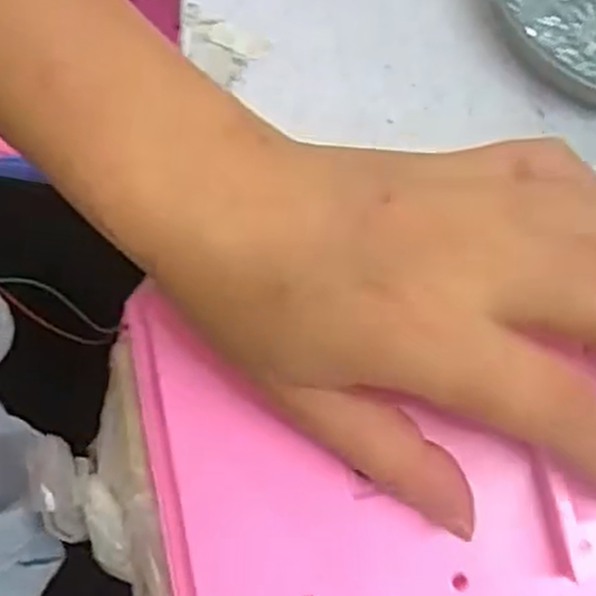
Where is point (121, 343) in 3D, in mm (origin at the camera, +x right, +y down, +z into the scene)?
(-60, 16, 279)

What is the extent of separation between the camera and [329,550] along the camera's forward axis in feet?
0.787

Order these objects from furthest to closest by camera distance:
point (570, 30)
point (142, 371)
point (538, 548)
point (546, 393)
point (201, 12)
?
point (201, 12) → point (570, 30) → point (142, 371) → point (538, 548) → point (546, 393)

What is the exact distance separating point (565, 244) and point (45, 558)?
9.72 inches

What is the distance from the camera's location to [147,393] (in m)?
0.269

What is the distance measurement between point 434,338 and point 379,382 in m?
0.018

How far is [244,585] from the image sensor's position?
24.3 centimetres

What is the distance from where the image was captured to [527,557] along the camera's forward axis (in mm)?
234

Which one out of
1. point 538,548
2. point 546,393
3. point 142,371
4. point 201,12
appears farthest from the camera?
point 201,12

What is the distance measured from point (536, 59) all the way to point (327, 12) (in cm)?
9.0

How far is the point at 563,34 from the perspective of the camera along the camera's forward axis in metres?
0.306

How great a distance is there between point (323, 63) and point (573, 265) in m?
0.177

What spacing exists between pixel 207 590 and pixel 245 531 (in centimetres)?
2.2

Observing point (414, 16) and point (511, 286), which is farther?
point (414, 16)

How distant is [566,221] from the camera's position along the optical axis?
19.6 centimetres

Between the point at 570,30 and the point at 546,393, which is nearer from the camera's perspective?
the point at 546,393

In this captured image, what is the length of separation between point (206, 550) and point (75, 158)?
0.400 feet

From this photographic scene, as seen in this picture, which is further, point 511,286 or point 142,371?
point 142,371

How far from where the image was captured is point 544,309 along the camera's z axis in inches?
7.34

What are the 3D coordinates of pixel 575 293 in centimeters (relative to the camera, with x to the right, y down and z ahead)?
(6.6, -0.1, 18.7)

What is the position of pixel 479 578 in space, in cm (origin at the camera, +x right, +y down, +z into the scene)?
(5.3, 8.2, 23.5)

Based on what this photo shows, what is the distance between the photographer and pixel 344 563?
0.785 feet

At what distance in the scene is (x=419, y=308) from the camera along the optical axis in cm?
18.7
